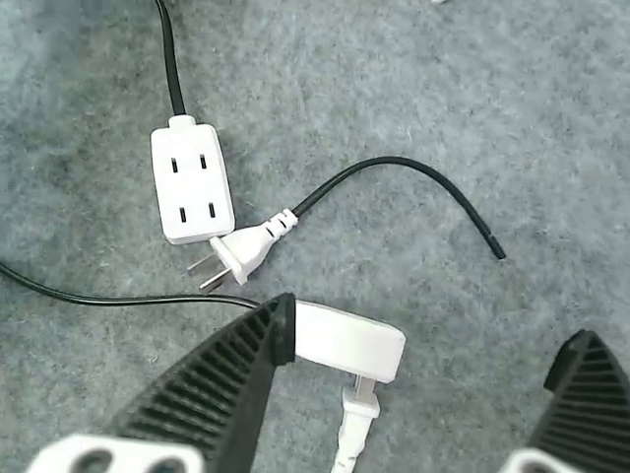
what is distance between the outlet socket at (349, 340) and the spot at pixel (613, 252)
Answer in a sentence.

I get 14.1 cm.

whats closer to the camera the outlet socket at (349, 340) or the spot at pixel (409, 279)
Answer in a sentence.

The outlet socket at (349, 340) is closest.

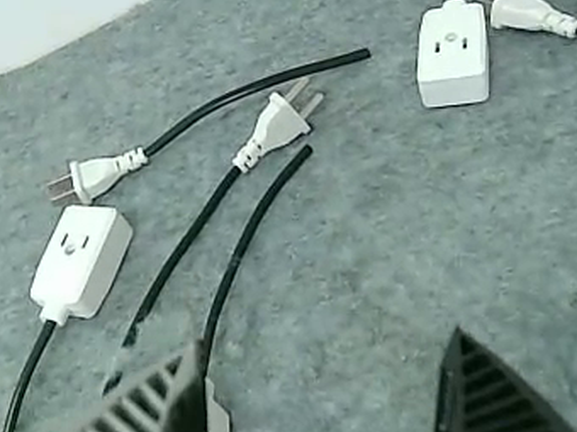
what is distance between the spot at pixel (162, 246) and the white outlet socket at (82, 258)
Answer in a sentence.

I get 3.7 cm.

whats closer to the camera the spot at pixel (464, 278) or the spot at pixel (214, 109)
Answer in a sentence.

The spot at pixel (464, 278) is closest.

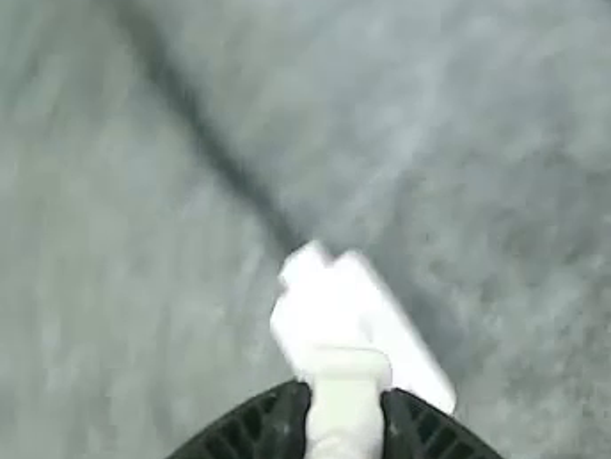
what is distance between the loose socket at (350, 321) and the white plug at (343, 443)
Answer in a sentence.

I get 9.8 cm.

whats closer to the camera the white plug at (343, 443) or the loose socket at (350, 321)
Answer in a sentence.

The white plug is closest.

